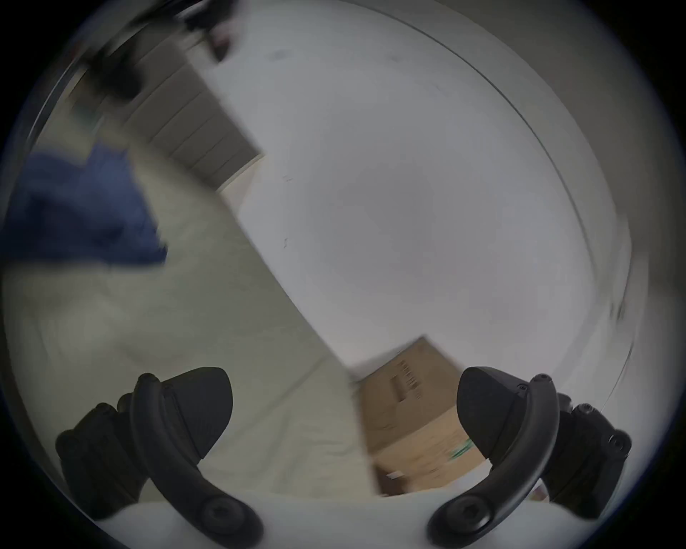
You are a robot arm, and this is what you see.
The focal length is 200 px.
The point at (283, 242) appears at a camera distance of 112.9 centimeters.
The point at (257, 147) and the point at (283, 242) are 71.1 centimeters apart.
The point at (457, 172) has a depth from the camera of 110.3 centimeters.
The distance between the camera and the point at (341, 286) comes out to 113.3 centimeters.
